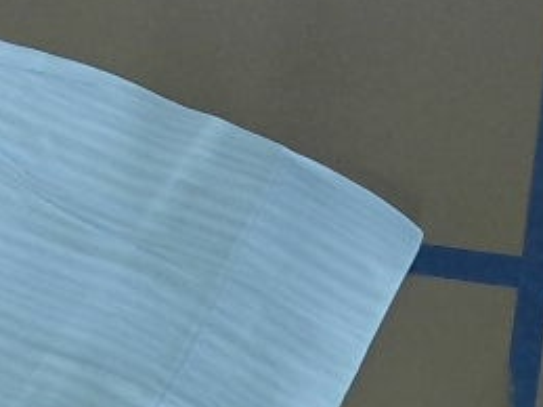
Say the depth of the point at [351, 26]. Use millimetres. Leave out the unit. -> 311
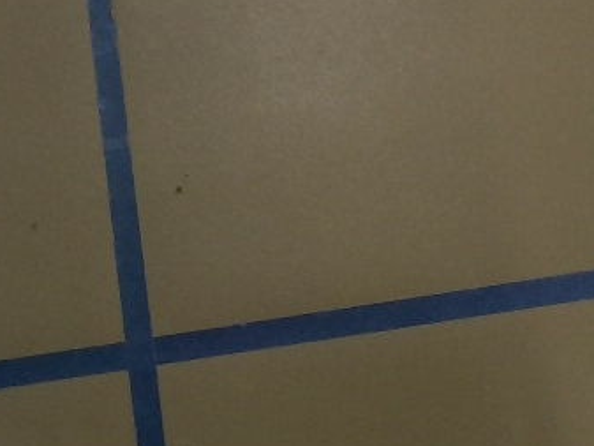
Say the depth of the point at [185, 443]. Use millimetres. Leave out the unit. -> 273
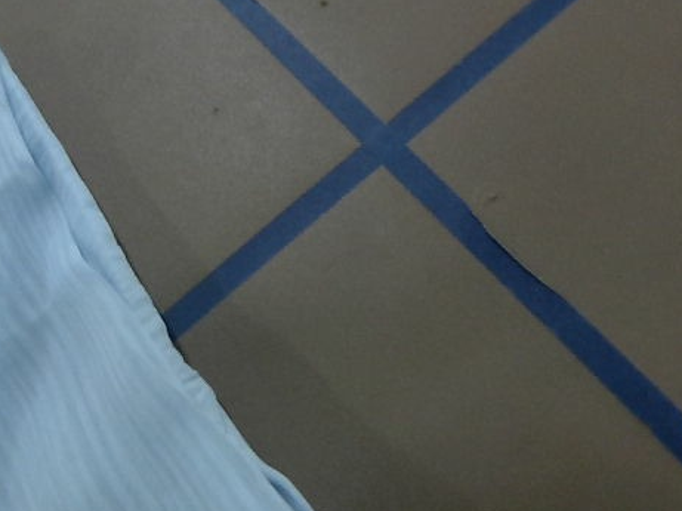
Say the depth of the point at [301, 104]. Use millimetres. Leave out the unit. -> 236
